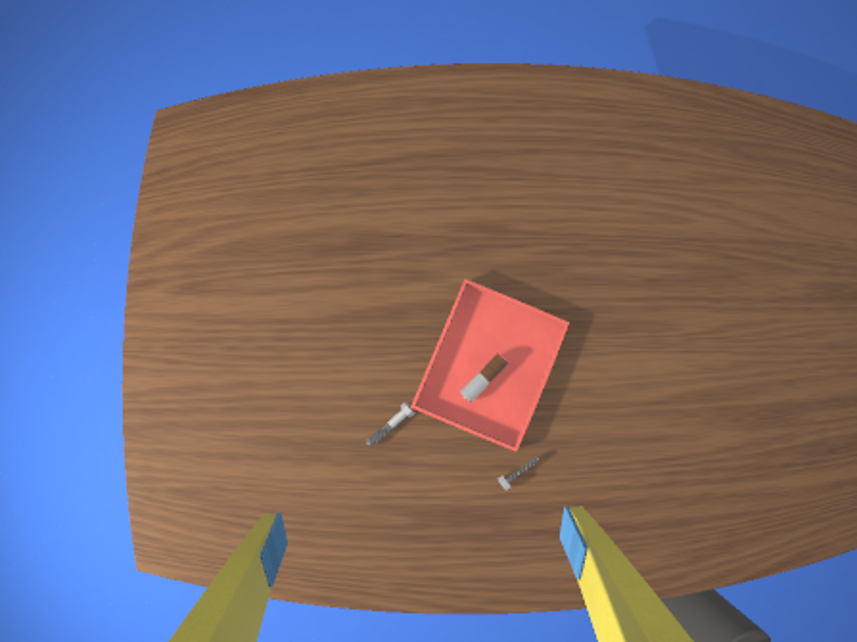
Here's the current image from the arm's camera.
What's the lateral misalignment of the battery located at (484, 378) relative to the jaws in inches?
2.3 to the right
how far the bolt located at (507, 481) from gripper fingers
(in inches) Just the number.
11.6
Exercise: find the lateral displacement from the fingertips to the tray located at (468, 353). (in inches)
1.9 to the right
Estimate how much forward motion is left before the fingertips draw even with the battery located at (484, 378). (in inches) Just the number.
10.8
Looking at the image, how far left or right of the fingertips is the bolt located at (392, 424) in inches?
1.0 to the left
What is the lateral distance, with direction, from the gripper tips to the point at (566, 353) in inches?
5.6 to the right
Sideways distance, fingertips to the point at (673, 389) in inches?
10.1 to the right
After a 20 inches push forward along its pointing axis, is the end effector still shy of the bolt located at (392, 424)? (Y/N)
N
